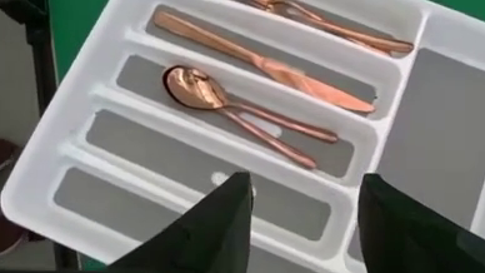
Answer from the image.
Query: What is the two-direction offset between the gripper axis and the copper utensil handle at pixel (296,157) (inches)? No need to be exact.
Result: Right 1 in / down 4 in
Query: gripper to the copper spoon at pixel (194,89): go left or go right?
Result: Left
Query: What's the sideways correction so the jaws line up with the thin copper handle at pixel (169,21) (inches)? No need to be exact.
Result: Left 4 in
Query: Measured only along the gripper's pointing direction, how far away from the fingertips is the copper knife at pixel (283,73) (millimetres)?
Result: Roughly 274 mm
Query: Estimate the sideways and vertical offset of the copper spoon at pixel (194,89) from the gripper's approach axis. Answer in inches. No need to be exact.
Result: Left 3 in / down 2 in
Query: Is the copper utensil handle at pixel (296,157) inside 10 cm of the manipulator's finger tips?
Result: No
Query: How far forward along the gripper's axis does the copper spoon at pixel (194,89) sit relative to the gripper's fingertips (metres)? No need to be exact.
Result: Roughly 0.25 m
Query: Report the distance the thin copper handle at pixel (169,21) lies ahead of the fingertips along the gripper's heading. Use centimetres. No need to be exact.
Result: Roughly 30 cm
